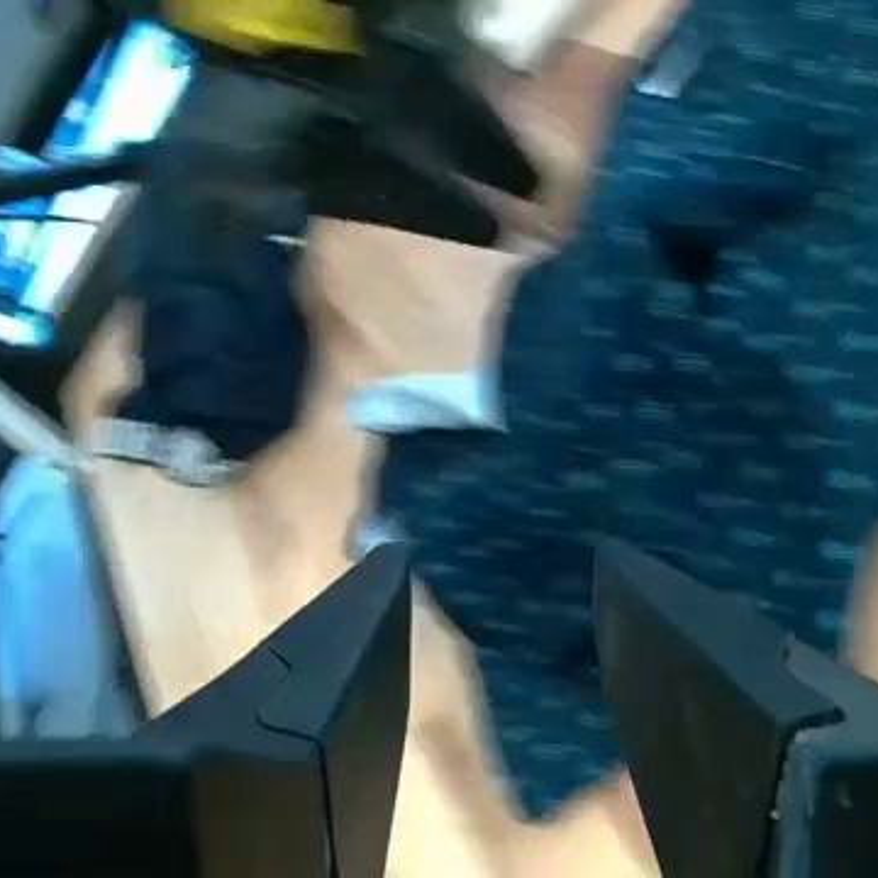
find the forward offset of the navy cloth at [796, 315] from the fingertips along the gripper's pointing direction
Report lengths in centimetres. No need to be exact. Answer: 14 cm
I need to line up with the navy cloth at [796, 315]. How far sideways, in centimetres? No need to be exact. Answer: right by 10 cm
